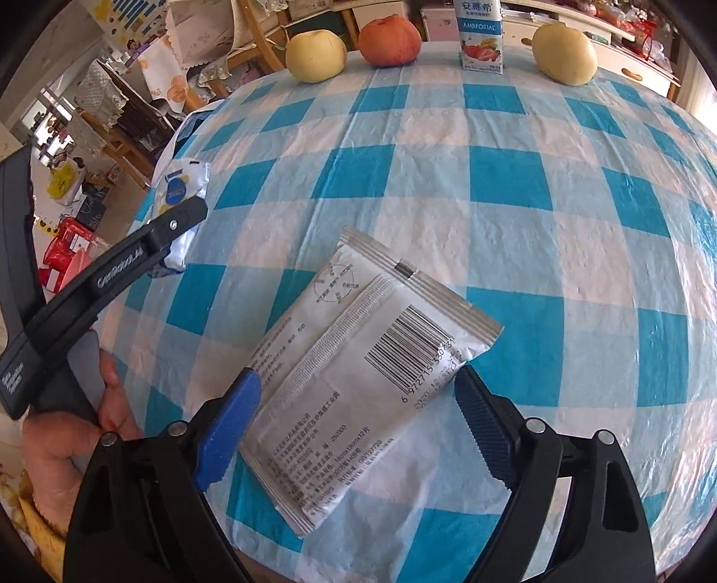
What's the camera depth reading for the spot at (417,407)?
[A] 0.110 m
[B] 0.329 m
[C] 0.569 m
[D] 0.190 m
[A]
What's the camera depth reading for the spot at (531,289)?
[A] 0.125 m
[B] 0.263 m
[A]
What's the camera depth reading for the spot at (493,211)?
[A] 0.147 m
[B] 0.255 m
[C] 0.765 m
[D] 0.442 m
[A]
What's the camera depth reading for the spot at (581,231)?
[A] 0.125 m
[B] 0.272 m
[A]
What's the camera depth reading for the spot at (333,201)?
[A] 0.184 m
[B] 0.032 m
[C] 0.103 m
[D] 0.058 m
[A]
